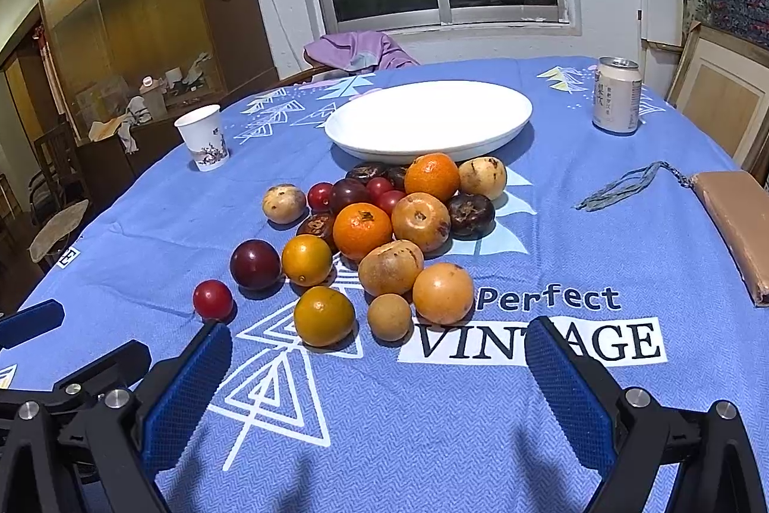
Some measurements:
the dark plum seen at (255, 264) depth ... 258 millimeters
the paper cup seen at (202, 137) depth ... 471 millimeters
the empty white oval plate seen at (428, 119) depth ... 482 millimeters
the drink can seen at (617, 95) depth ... 357 millimeters
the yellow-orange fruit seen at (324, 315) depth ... 208 millimeters
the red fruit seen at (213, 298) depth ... 243 millimeters
